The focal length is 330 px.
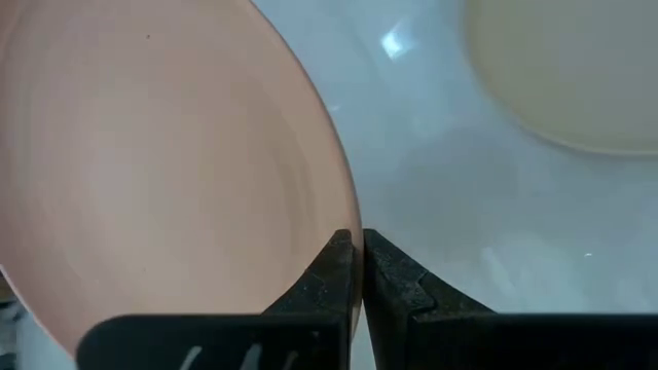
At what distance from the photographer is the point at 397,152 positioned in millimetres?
293

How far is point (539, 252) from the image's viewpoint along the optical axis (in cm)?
23.2

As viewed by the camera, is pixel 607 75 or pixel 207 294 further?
pixel 607 75

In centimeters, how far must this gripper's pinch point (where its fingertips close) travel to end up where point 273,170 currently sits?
4.2

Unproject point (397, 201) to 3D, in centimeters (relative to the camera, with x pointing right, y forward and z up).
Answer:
(5.8, 29.2, -1.2)

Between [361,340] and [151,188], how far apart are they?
244 mm

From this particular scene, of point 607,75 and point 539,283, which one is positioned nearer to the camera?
point 607,75

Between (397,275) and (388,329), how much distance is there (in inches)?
0.59

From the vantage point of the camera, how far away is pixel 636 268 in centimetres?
20.3

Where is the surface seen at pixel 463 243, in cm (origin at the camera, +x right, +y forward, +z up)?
(10.4, 26.1, -4.3)

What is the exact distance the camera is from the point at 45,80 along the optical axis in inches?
5.77

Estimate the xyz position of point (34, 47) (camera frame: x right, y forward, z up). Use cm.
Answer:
(-12.8, 14.2, 6.1)

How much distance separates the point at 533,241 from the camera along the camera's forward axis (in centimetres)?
23.5

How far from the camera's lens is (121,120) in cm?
14.3

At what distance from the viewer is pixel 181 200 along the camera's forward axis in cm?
14.4

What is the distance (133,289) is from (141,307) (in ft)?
0.033

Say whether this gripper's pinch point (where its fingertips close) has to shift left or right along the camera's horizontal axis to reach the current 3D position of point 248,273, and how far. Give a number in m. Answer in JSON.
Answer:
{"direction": "left", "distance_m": 0.045}

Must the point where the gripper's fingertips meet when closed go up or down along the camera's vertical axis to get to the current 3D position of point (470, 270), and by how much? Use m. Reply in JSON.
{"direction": "down", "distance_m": 0.045}

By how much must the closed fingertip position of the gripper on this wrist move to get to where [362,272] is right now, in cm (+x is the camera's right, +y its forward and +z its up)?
(-0.1, -1.6, -0.5)

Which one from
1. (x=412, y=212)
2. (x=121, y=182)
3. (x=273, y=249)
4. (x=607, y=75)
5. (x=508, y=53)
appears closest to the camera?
(x=273, y=249)

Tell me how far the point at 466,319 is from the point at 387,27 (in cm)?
30.3

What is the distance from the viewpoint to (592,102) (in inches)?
7.93

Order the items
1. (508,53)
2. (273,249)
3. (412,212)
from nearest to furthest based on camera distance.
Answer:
(273,249)
(508,53)
(412,212)

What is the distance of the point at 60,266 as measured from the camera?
166 millimetres

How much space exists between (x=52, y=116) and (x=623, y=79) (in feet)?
1.014

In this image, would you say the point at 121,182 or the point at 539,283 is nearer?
the point at 121,182

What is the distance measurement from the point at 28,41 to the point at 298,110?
13.0 cm
